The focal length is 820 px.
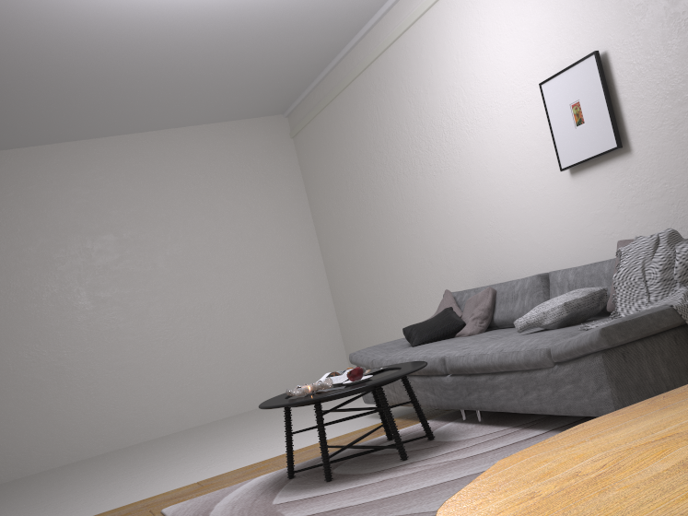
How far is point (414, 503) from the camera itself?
3219mm

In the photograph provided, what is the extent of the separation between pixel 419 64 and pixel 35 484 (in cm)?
491

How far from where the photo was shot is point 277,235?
373 inches

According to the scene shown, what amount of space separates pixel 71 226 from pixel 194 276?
134 centimetres

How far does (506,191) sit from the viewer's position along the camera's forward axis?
581 cm

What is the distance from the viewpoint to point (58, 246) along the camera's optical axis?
28.4ft

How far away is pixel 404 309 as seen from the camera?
7803 mm

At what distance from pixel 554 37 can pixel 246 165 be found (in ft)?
16.7

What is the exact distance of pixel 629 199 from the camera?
15.2 ft

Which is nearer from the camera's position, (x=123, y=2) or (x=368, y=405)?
(x=123, y=2)

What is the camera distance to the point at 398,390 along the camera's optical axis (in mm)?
5401

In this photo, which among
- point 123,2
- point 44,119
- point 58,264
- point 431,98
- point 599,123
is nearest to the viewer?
point 599,123

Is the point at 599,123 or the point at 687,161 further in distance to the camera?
the point at 599,123

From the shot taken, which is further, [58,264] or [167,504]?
[58,264]

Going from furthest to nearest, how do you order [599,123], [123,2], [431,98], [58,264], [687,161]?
[58,264] → [431,98] → [123,2] → [599,123] → [687,161]

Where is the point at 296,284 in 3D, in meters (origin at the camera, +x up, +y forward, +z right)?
(-0.30, 9.46, -0.54)

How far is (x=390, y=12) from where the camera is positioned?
22.6 feet

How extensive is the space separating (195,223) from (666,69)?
5998mm

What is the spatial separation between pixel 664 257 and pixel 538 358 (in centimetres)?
78

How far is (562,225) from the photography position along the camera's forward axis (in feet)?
17.3

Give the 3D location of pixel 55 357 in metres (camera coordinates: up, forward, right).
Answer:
(-1.01, 8.49, -2.88)

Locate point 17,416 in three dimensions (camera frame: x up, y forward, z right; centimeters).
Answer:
(-156, 830, -319)

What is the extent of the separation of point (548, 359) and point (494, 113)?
8.34ft
